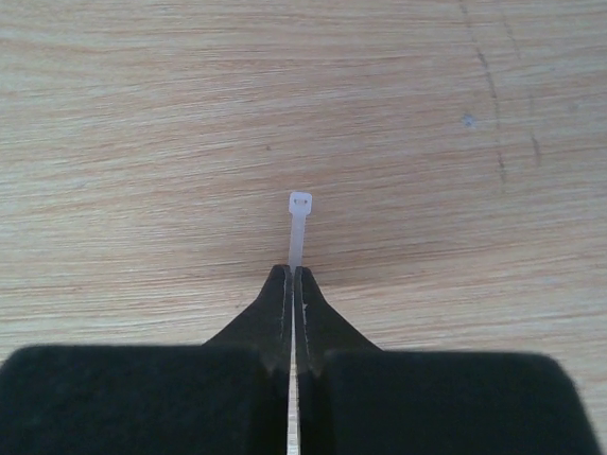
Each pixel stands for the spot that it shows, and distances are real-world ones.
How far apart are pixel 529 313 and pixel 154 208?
14.4 centimetres

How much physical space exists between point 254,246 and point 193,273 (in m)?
0.025

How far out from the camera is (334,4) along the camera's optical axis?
0.138 meters

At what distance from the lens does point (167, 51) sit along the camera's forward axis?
0.467 ft

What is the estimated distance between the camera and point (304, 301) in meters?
0.106

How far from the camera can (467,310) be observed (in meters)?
0.154

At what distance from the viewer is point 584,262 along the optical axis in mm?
150

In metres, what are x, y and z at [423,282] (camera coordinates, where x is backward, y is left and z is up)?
(-0.153, -0.044, -0.020)

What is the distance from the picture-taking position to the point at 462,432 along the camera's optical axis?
0.030 meters

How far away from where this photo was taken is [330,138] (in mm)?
146

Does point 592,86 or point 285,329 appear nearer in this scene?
point 285,329

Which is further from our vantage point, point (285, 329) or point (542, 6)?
point (542, 6)

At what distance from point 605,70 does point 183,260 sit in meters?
0.162

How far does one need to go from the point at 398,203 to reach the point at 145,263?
0.095 metres

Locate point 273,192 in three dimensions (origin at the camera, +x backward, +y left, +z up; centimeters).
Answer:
(-14.9, 1.1, 1.3)

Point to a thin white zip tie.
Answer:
(299, 219)

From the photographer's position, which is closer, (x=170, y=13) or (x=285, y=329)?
(x=285, y=329)

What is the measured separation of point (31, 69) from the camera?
5.68 inches
